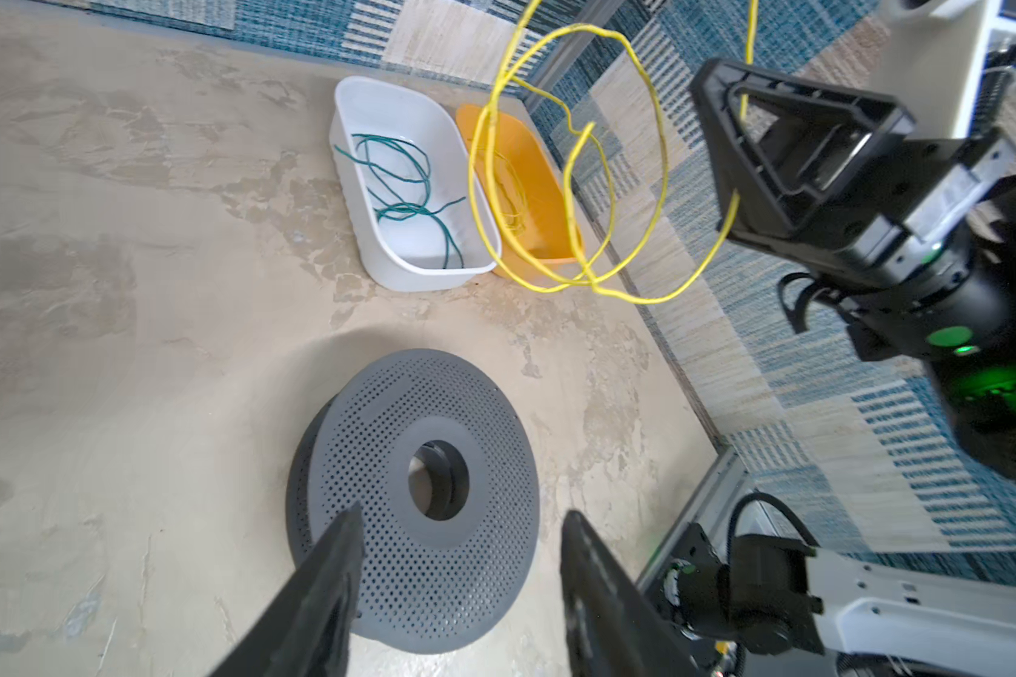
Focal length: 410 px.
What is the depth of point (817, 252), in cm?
18.0
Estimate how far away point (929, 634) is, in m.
0.31
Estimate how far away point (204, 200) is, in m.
0.38
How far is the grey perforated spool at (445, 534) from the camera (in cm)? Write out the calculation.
Physical size ≈ 19.4 cm
Edges: (334, 398), (507, 609)
Size in the image = √((507 - 334)² + (609 - 398)²) = 273 px
Distance = focal length · physical size / size in the image = 410 · 19.4 / 273 = 29.1 cm
